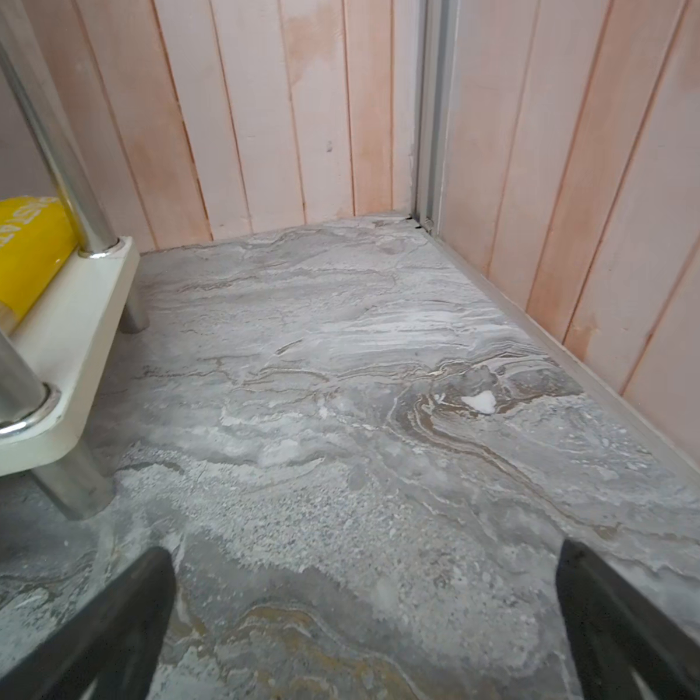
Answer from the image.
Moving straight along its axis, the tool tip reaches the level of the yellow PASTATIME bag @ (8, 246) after 18.0 centimeters.
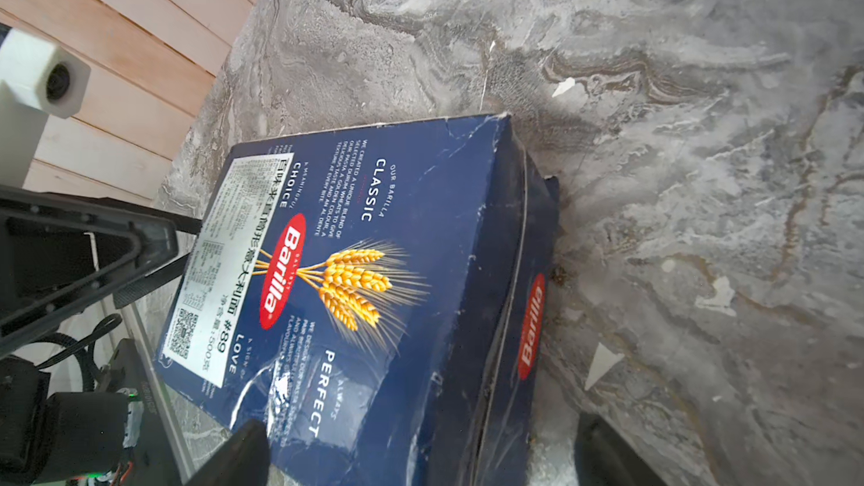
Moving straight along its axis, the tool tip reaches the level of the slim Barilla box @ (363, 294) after 5.6 centimeters.
